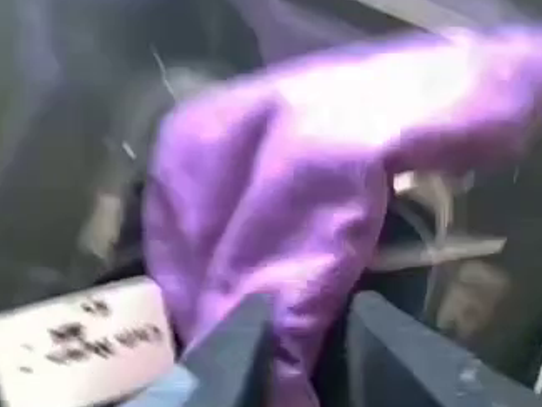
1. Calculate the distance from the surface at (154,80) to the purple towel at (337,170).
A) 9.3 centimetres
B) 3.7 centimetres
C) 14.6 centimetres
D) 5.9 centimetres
C
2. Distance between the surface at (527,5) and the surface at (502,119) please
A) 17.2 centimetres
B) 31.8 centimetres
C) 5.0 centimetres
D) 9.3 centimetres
A
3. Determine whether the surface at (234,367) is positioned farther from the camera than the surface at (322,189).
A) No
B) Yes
A
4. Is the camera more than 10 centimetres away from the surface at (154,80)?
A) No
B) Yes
B
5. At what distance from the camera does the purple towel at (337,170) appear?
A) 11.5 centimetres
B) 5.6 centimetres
A
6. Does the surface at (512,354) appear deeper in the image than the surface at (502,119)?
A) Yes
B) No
A
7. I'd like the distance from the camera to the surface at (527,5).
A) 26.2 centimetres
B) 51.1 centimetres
A
